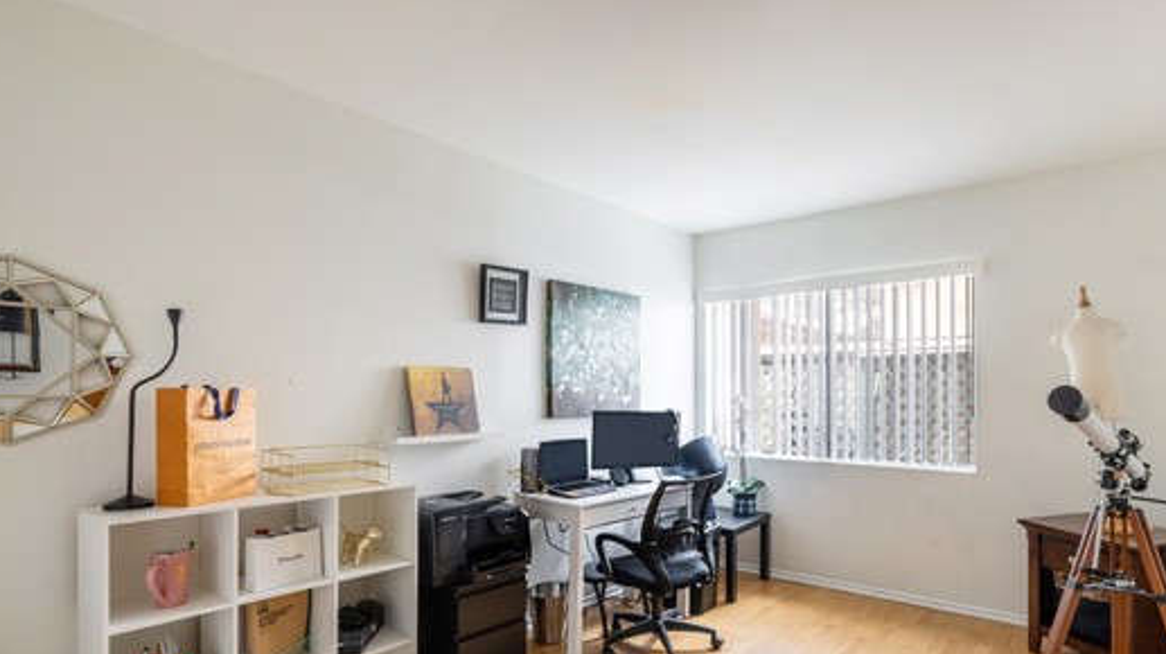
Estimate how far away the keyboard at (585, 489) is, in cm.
341.6
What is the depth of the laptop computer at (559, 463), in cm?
350.0
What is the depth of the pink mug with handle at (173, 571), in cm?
201.4
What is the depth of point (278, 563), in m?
2.26
